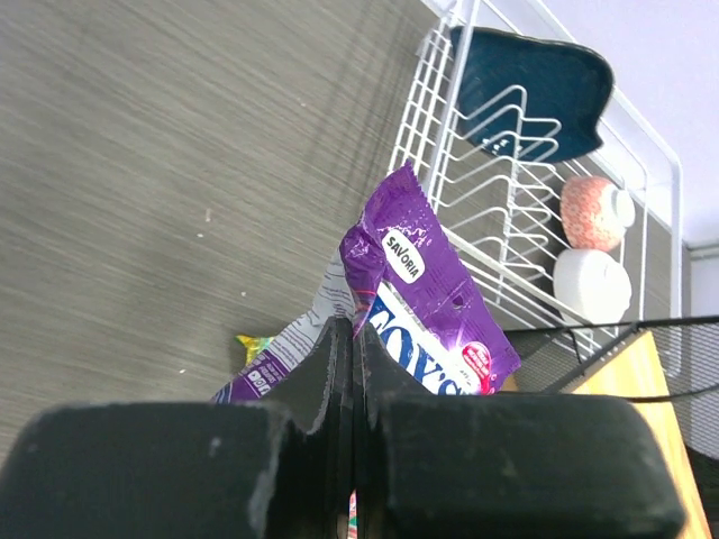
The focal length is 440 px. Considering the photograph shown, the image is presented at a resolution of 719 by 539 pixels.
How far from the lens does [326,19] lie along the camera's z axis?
43.5 cm

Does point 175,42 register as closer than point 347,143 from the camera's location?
Yes

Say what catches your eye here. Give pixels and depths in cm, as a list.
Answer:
- pinched purple bag (433, 297): 16.4 cm

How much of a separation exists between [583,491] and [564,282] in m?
0.546

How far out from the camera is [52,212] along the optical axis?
11.21 inches

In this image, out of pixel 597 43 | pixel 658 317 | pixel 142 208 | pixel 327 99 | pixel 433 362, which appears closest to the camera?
pixel 433 362

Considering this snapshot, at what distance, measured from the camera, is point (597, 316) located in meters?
0.517

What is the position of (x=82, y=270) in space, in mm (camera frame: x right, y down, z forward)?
(-184, -1, 290)

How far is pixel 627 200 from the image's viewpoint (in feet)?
1.861

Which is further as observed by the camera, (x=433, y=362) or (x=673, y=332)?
(x=673, y=332)

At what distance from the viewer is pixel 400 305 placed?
0.510ft

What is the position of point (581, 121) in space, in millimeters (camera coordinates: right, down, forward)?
(237, -161, 469)

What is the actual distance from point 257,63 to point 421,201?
12.09 inches

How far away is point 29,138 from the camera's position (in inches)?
11.18

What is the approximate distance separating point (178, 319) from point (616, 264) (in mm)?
494

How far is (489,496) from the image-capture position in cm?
3.0

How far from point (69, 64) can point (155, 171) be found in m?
0.089

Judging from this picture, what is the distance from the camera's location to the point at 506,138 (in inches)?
19.75
